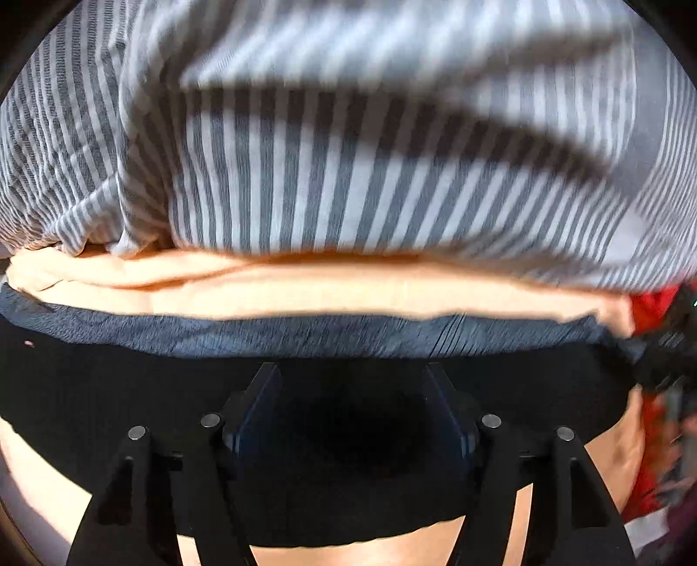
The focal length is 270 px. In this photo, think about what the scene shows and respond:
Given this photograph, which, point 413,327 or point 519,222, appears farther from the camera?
point 413,327

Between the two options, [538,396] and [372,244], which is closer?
[372,244]

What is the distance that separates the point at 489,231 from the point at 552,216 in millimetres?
36

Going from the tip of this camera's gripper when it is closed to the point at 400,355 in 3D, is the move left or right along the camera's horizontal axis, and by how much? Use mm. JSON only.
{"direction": "right", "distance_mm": 36}

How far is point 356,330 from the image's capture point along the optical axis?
182 millimetres

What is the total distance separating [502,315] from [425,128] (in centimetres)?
16.0

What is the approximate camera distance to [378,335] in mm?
183

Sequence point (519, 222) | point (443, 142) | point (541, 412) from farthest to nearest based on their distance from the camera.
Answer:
1. point (541, 412)
2. point (519, 222)
3. point (443, 142)

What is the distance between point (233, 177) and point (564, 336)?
0.282 m

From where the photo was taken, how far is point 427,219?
0.113m

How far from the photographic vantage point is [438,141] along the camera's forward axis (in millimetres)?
84

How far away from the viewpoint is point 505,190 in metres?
0.094

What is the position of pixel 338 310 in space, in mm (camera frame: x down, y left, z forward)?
(10, 7, 187)

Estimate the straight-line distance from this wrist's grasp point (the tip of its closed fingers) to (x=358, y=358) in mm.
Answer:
51

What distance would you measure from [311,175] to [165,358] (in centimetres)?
17.4

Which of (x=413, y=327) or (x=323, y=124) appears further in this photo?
(x=413, y=327)

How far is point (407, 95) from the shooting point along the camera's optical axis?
0.232ft

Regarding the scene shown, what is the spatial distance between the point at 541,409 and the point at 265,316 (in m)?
0.235

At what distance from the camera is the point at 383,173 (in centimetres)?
9.9

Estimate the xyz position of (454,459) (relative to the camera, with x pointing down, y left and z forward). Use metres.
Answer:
(0.053, -0.034, 0.071)

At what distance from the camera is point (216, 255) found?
179 mm

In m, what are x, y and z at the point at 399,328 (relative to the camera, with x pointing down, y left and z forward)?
(0.022, -0.035, 0.184)

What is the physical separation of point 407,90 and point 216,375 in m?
0.199

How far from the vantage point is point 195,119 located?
83 millimetres

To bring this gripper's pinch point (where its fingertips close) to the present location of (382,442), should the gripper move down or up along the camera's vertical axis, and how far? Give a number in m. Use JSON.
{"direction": "down", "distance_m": 0.054}

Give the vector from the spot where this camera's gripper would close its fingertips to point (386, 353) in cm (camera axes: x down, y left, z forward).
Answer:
(0.5, -2.6, 5.2)

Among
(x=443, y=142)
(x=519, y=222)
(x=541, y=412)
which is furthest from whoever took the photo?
(x=541, y=412)
